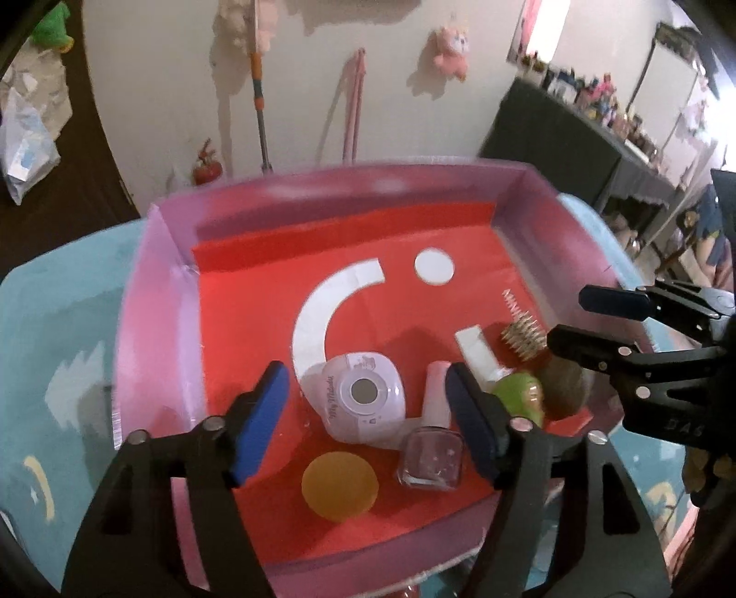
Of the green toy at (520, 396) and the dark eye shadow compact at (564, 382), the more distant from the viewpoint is the dark eye shadow compact.
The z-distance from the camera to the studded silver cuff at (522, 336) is 17 cm.
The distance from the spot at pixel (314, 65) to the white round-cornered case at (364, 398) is 110 cm.
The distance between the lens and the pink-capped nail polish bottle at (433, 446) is 13 cm.
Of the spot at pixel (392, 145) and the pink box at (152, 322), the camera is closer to the pink box at (152, 322).
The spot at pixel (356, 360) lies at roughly 15 cm from the camera.
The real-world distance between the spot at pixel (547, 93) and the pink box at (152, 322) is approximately 148 cm.
